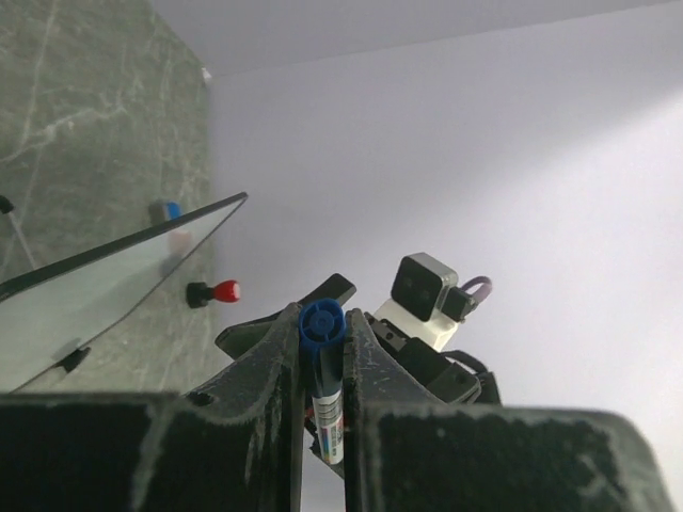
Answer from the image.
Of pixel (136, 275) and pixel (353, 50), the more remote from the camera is pixel (353, 50).
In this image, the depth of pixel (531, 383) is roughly 0.776 m.
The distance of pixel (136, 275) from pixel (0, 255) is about 0.149 m.
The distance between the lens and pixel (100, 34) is 0.565 m.
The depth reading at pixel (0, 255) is 0.395 m.
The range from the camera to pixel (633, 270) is 0.769 m.
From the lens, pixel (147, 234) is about 0.269 m away.
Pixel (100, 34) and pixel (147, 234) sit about 0.433 m from each other.
